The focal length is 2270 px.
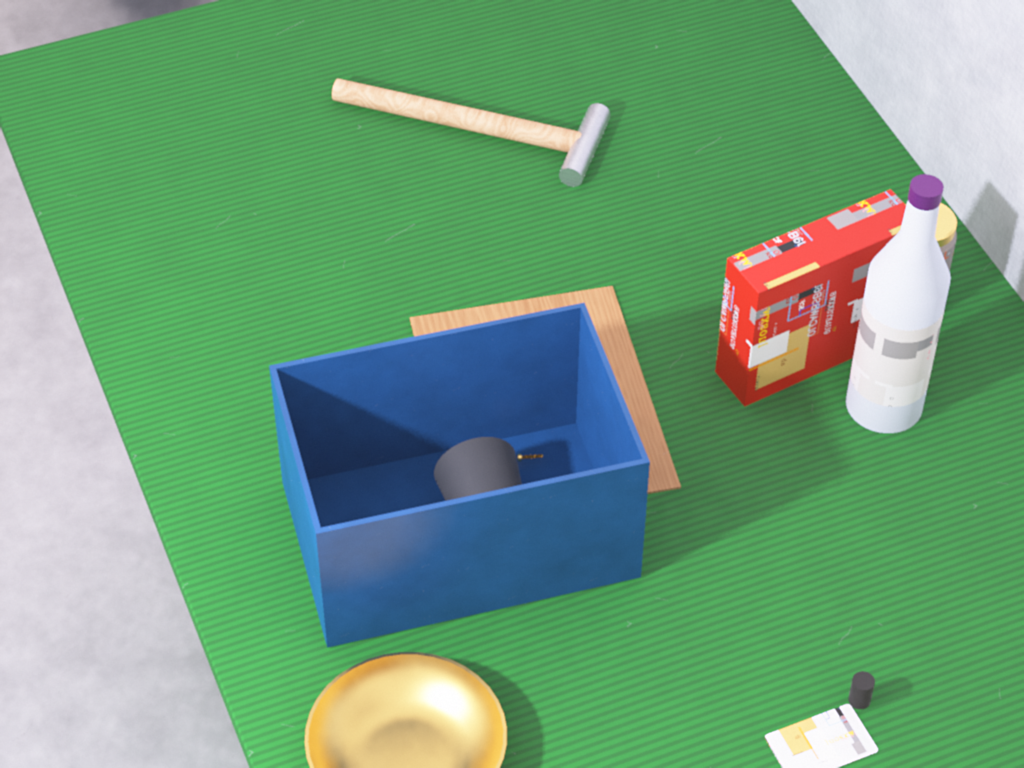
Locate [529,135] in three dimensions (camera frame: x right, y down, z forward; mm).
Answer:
(19, -274, 2497)

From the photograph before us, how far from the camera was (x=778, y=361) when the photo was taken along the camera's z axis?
2.237 m

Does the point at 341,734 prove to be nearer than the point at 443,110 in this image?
Yes

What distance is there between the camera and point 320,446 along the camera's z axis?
2160mm

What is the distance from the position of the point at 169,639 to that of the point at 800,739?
3.587ft

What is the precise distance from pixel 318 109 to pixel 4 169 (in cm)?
102.8

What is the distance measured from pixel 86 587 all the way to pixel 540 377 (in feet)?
3.183

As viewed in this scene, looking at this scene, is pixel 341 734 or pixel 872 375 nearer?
pixel 341 734

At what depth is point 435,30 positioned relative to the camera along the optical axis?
264.3 cm

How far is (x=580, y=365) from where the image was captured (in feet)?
7.107

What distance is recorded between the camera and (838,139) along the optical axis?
2.523 metres

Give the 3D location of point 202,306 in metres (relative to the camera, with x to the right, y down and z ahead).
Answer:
(-0.321, -0.080, 2.350)

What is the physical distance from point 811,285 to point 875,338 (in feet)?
0.264

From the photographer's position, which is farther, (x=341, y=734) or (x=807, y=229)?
(x=807, y=229)

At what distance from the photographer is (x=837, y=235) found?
2.189 meters

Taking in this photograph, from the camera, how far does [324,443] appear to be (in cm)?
215.8

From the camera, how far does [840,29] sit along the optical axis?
101.66 inches
